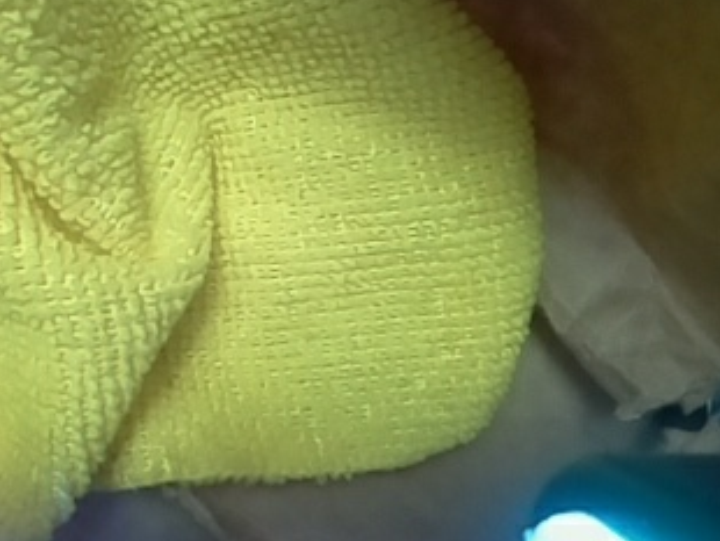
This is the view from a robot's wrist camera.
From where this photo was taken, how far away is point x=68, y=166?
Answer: 80 mm
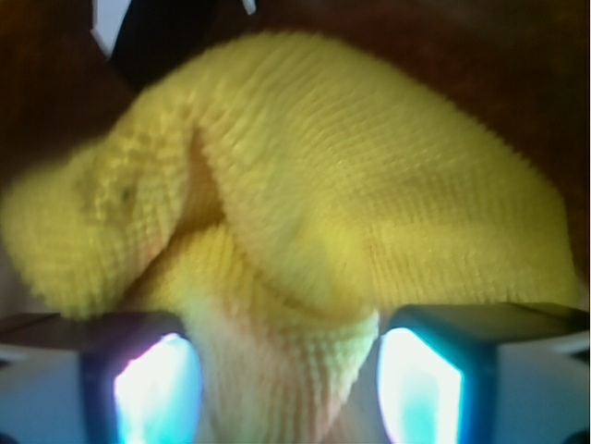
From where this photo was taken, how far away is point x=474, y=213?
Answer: 65 mm
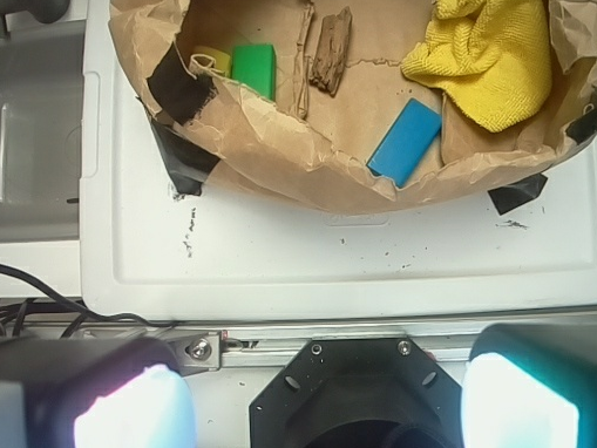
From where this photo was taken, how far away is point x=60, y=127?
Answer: 300 mm
